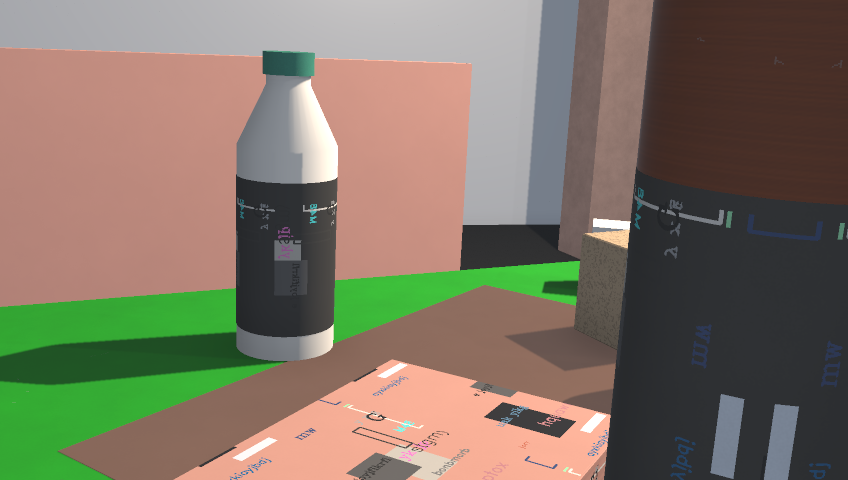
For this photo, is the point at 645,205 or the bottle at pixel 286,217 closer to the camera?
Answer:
The point at 645,205.
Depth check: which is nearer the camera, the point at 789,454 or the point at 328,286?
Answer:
The point at 789,454.
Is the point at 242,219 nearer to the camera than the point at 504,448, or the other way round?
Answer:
The point at 504,448.
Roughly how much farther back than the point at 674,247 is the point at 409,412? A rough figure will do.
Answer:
150 mm.
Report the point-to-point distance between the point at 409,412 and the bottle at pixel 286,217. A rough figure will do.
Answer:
153 mm.
